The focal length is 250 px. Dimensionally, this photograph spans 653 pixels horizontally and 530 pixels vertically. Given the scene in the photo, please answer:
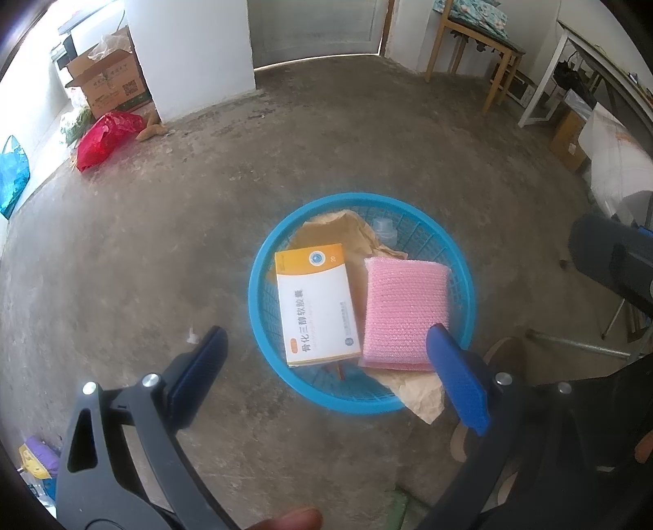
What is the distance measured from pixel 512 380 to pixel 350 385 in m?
0.222

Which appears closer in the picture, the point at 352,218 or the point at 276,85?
the point at 352,218

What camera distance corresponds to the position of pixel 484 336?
45.7cm

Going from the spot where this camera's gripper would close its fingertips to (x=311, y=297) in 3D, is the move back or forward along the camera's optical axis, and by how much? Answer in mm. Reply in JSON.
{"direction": "forward", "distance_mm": 113}

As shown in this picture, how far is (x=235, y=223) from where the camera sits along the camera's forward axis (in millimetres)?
539

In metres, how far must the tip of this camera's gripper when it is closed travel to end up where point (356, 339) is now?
0.110

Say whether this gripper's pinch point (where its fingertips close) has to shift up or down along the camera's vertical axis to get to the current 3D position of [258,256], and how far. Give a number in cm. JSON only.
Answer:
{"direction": "up", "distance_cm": 3.9}

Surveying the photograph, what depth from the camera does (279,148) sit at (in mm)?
656

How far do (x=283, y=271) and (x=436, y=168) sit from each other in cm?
62.5

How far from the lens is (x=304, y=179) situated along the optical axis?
1.989 feet

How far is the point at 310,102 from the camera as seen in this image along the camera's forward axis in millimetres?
776

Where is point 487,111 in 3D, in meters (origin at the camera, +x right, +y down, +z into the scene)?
(0.817, -0.760, 0.923)

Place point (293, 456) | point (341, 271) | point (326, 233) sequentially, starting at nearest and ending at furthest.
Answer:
point (341, 271) → point (326, 233) → point (293, 456)

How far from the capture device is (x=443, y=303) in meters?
0.219

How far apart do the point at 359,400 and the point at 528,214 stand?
32.18 inches

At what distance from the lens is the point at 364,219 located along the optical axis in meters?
0.322

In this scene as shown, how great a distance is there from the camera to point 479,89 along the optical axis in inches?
41.64

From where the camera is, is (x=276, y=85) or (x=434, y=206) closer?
(x=434, y=206)

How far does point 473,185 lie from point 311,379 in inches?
28.16

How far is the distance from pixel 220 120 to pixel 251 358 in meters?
0.765

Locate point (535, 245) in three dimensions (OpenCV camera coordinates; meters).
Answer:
(0.641, -0.046, 0.579)

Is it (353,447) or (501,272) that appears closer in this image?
(353,447)

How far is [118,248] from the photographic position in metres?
0.492

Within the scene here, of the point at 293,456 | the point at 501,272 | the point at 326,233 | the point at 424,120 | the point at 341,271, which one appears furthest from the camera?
the point at 424,120

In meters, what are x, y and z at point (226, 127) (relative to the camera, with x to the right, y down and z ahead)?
(-0.335, -0.440, 0.698)

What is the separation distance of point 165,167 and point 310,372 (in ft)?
2.386

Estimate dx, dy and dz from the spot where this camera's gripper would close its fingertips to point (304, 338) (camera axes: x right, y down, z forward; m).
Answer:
(-0.022, 0.039, 0.098)
